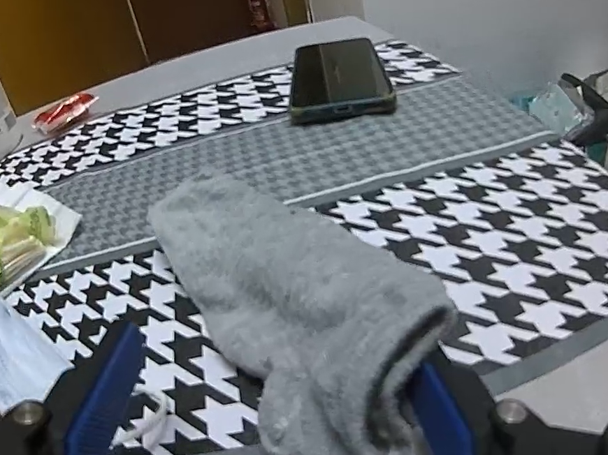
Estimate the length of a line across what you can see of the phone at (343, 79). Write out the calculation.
Physical size ≈ 7.5 cm
Endpoints: (290, 87), (386, 74)
Apparent size = √((386 − 290)² + (87 − 74)²) = 97 px
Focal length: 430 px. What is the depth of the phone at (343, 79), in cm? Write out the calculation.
Depth = focal length × physical size / apparent size = 430 × 7.5 / 97 = 33.2 cm
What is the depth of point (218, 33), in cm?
367.4
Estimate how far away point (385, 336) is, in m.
0.095
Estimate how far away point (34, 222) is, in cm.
23.1
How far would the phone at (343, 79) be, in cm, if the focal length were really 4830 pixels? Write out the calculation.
Depth = focal length × physical size / apparent size = 4830 × 7.5 / 97 = 373.5 cm
